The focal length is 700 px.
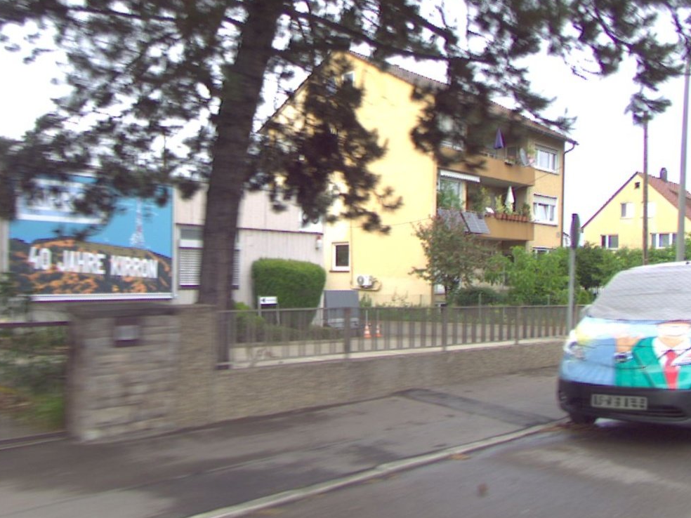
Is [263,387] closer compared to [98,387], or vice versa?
[98,387]

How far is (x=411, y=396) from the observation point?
9.02m

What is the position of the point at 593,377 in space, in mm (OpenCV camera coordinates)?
(2435, 1154, 7573)

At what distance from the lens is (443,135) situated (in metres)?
10.9

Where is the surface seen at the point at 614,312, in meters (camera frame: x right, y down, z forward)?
(2.90, 0.58, 8.36)

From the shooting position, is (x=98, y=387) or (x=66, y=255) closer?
(x=98, y=387)

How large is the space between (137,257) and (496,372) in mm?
11089

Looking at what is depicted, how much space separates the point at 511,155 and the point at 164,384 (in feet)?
104

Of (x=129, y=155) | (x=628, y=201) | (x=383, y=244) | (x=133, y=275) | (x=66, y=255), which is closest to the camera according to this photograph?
(x=129, y=155)

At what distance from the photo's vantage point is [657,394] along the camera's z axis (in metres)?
7.13

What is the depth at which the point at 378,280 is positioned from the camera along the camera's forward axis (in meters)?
32.6

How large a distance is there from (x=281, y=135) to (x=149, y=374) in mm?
6904

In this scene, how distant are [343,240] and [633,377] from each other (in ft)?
88.4

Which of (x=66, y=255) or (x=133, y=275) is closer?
(x=66, y=255)

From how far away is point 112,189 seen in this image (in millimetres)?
10301

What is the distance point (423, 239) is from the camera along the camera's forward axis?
3118 centimetres

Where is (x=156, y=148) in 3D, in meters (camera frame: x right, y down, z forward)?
(-2.95, -1.68, 10.68)

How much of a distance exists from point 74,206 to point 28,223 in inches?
290

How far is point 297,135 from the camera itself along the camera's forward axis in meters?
11.6

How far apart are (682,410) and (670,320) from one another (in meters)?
1.28

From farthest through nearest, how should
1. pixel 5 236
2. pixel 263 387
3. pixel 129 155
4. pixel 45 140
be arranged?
pixel 5 236
pixel 129 155
pixel 45 140
pixel 263 387

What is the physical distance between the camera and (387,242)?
32.3 metres

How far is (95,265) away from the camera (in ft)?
58.1
